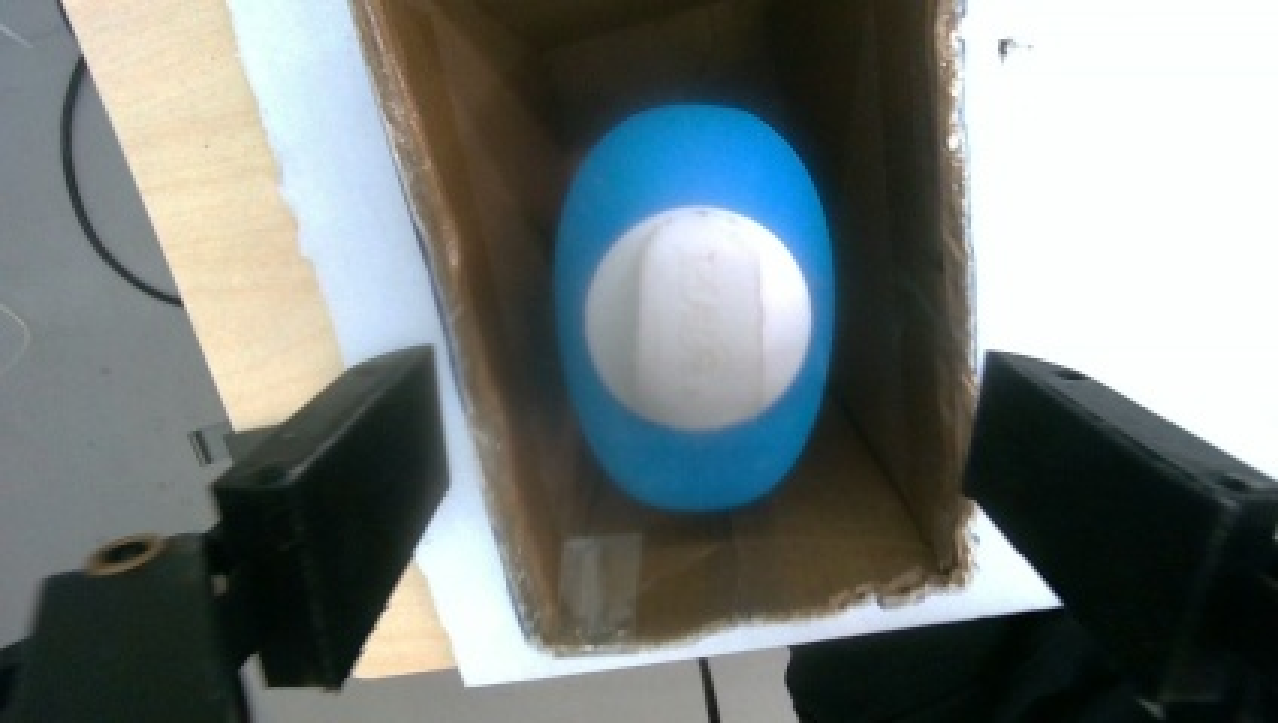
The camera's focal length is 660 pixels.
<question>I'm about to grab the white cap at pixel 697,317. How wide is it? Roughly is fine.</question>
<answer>3 centimetres wide.</answer>
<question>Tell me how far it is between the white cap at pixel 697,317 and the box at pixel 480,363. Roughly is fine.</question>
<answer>~6 centimetres</answer>
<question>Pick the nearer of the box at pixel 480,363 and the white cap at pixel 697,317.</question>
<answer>I'd say the white cap.</answer>
